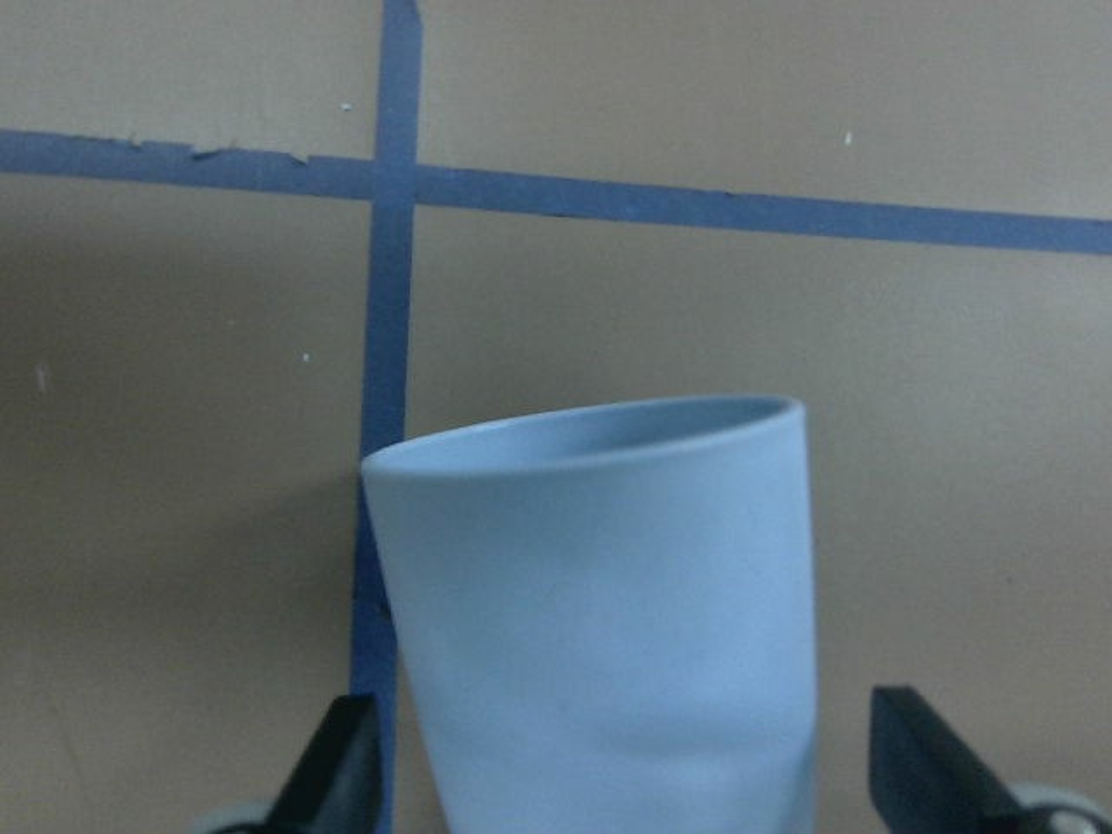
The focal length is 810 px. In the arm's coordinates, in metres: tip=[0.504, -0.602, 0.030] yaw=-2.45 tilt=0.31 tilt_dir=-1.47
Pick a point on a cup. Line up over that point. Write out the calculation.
Cup: at (600, 610)
Where the gripper would land: (619, 710)
Gap right in the picture ~ -0.005 m
Gap up in the picture ~ 0.019 m
Picture right, in the arm's axes = (cos(yaw), sin(yaw)) = (cos(-2.45), sin(-2.45)) = (-0.770, -0.638)
Picture up, in the arm's axes = (-sin(yaw), cos(yaw)) = (0.638, -0.770)
Move = gap right * picture right + gap up * picture up = -0.005 * (-0.770, -0.638) + 0.019 * (0.638, -0.770) = (0.016, -0.011) m
New position = tip + move = (0.504, -0.602) + (0.016, -0.011) = (0.520, -0.613) m
Length of the move = sqrt(0.016**2 + (-0.011)**2) = 0.019 m
Lined up before the move (within 0.02 m)? 0.019 < 0.02, so yes
